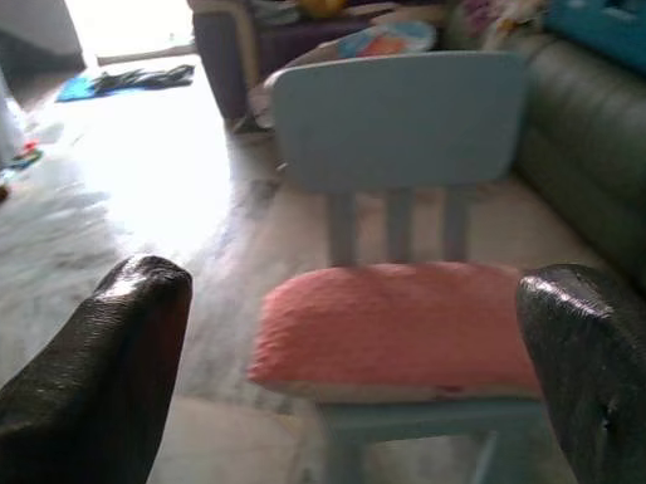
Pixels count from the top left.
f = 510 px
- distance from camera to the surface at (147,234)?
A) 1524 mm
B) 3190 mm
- A) 1524 mm
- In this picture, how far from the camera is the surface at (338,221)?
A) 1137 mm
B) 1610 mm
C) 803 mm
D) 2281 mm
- C) 803 mm
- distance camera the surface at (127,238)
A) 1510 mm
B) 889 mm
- A) 1510 mm
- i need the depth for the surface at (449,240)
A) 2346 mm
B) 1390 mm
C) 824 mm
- C) 824 mm
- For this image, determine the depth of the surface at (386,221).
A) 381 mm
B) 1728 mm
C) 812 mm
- C) 812 mm
